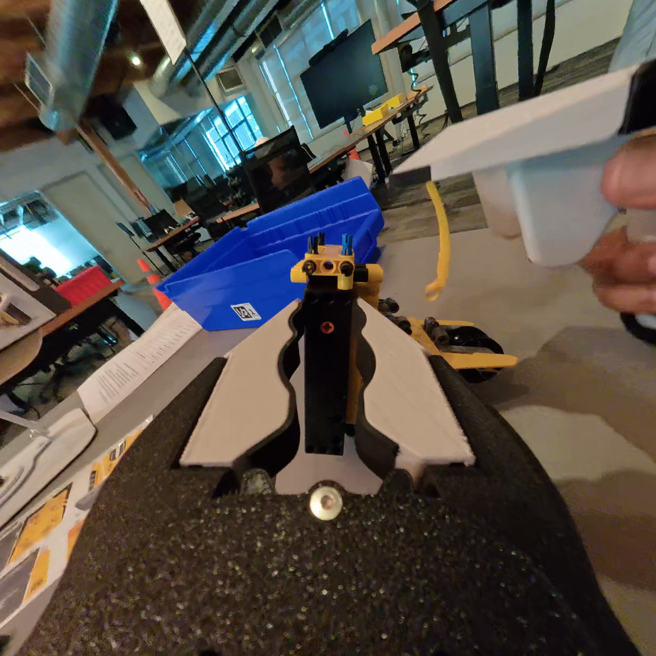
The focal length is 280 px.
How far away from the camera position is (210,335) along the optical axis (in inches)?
17.80

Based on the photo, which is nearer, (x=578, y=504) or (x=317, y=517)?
(x=317, y=517)

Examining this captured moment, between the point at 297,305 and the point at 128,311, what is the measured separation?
7.235 feet

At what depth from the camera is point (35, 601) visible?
0.687 feet

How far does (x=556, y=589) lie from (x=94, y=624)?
0.070 m

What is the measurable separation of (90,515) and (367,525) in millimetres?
53

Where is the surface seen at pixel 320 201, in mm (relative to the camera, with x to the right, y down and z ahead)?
(-12, -200, 436)

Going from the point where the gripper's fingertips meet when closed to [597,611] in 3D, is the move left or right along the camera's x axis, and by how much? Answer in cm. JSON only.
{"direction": "right", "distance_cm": 4.2}

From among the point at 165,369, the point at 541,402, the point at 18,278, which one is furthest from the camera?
the point at 165,369

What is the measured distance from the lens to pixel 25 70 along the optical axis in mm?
3639

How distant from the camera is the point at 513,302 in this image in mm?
230

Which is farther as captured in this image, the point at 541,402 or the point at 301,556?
the point at 541,402

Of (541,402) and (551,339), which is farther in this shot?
(551,339)

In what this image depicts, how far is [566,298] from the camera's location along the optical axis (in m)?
0.211

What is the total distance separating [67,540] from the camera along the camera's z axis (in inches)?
9.60

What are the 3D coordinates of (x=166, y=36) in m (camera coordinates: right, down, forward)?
(-0.989, -1.782, 1.682)

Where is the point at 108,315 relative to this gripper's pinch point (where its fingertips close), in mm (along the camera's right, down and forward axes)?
(-1215, -53, 1368)

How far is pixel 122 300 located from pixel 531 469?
233.7cm

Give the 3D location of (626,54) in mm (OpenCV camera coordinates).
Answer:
(1142, -1044, 1052)

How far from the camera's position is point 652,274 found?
115 mm

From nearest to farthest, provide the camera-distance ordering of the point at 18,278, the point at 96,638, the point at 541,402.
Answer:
the point at 96,638
the point at 541,402
the point at 18,278

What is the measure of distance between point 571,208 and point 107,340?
439.4 centimetres

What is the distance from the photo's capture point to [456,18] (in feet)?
3.238

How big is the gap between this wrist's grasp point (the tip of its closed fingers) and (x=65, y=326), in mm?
1801

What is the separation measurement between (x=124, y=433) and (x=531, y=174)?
0.440 meters

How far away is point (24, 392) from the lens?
337.2 cm

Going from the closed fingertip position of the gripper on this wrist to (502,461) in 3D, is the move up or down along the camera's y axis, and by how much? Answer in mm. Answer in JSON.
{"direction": "down", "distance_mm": 45}
